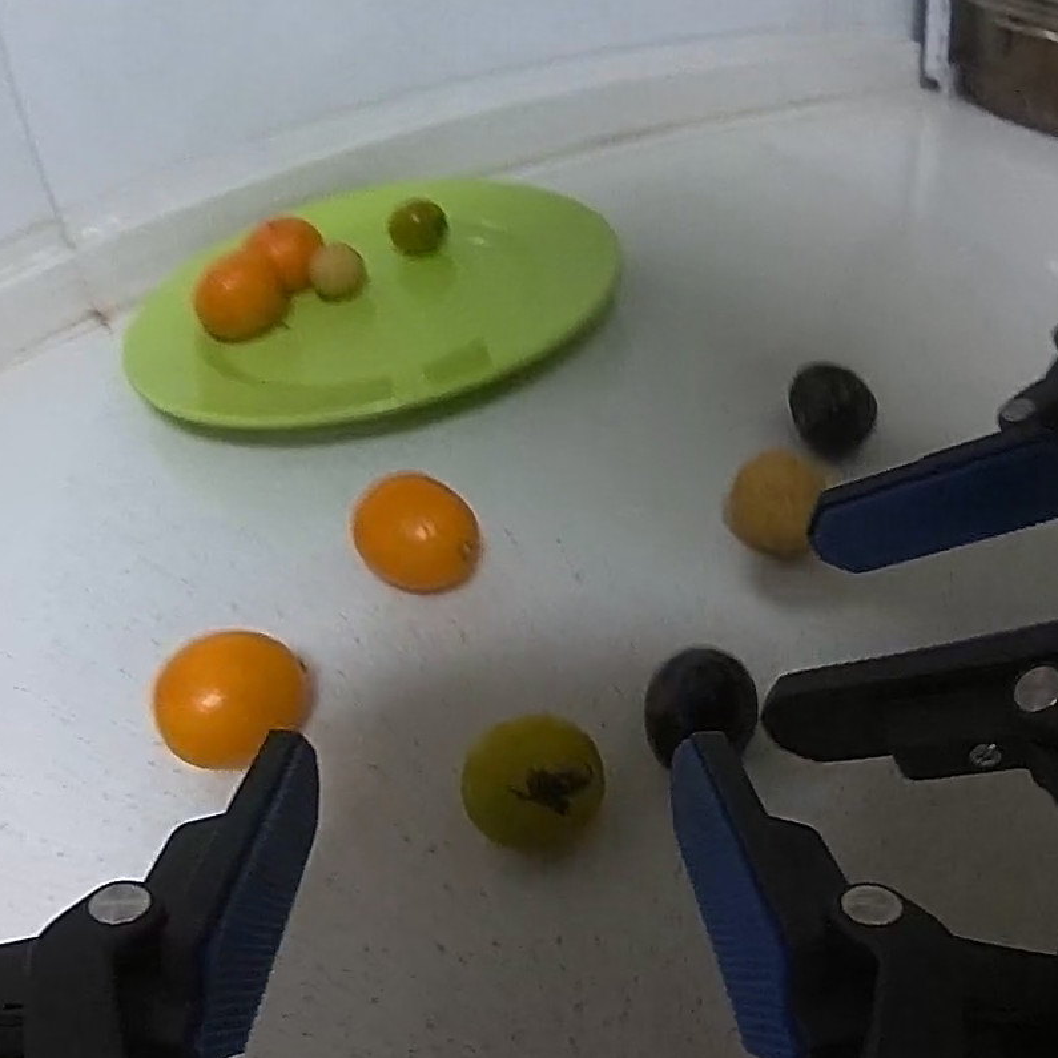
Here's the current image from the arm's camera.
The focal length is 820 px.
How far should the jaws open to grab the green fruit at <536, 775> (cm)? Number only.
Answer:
2.8
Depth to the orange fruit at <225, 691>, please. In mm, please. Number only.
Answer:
176
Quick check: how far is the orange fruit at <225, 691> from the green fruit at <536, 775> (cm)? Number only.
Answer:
7.4
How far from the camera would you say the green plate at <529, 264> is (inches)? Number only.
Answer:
13.7
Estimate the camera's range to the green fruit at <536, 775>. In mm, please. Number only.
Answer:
154
